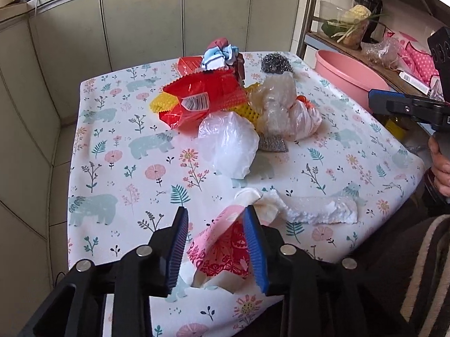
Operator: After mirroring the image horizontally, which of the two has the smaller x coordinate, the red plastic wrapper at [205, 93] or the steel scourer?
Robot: The steel scourer
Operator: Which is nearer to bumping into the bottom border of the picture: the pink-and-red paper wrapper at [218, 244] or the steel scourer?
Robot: The pink-and-red paper wrapper
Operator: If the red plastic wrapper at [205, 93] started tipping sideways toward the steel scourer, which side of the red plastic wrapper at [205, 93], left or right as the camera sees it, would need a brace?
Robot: Right
